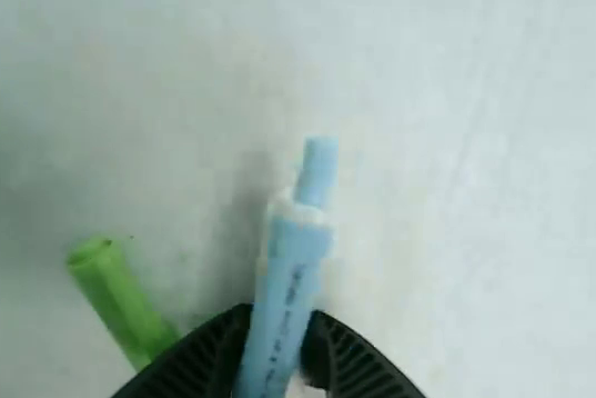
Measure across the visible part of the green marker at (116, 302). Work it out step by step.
Real size ≈ 1.2 cm
Edges: (99, 314), (140, 286)
Apparent size = √((140 − 99)² + (314 − 286)²) = 50 px
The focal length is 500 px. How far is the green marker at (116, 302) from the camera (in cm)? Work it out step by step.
Depth = focal length × real size / apparent size = 500 × 1.2 / 50 = 12.0 cm
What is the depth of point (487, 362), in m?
0.151
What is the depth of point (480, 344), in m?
0.148
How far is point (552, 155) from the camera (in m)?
0.121
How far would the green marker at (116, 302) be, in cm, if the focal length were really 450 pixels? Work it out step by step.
Depth = focal length × real size / apparent size = 450 × 1.2 / 50 = 10.8 cm
